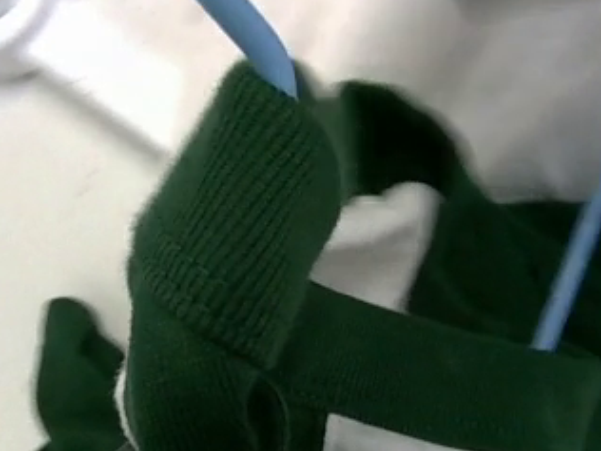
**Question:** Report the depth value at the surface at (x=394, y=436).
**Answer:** ~157 millimetres

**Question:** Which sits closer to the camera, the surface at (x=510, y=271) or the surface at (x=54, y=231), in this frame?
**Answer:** the surface at (x=510, y=271)

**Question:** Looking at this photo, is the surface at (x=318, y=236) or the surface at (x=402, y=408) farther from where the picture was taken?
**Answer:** the surface at (x=402, y=408)

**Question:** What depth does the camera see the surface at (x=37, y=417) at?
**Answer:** ~279 millimetres

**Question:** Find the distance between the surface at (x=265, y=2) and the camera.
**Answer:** ~301 millimetres

